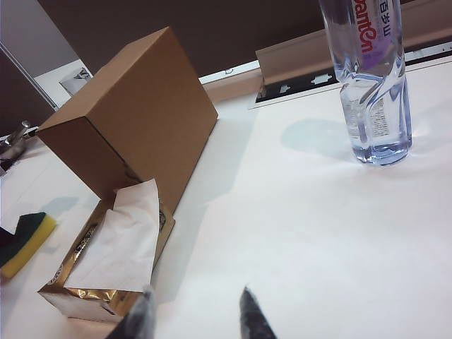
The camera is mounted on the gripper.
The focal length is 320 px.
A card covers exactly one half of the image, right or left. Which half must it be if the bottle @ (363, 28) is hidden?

right

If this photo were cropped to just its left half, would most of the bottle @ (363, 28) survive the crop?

no

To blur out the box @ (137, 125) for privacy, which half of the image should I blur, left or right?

left

